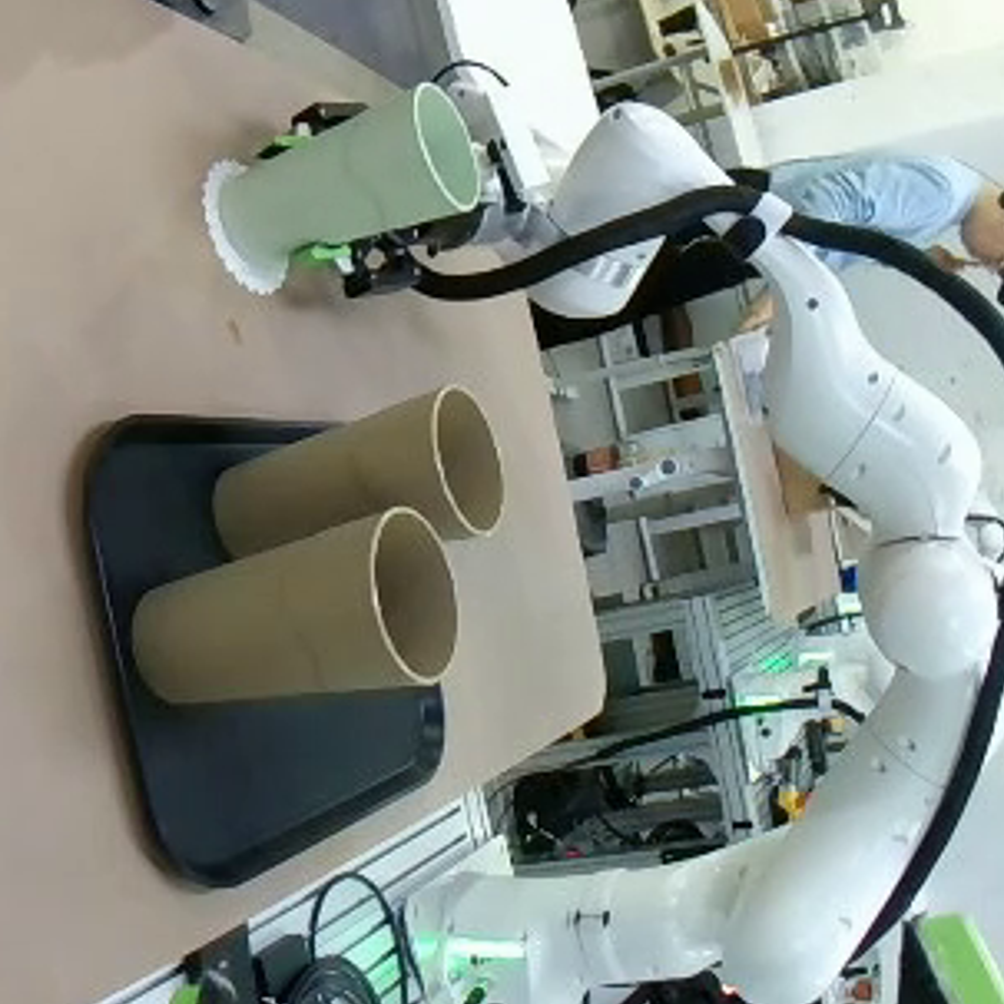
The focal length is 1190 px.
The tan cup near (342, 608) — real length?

17.1 cm

